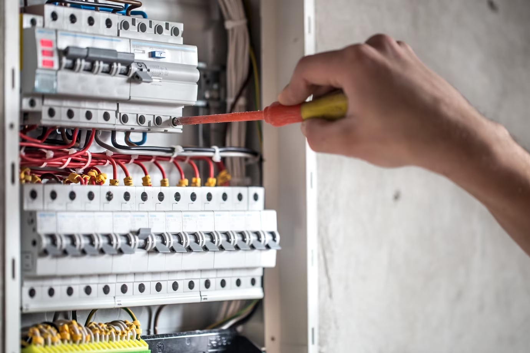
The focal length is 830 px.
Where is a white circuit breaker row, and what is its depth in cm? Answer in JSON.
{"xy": [144, 242], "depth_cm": 75.8}
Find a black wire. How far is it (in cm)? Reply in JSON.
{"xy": [185, 148], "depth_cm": 85.6}
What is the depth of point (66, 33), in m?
0.714
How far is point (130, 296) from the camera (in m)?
0.764
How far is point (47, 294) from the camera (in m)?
0.720
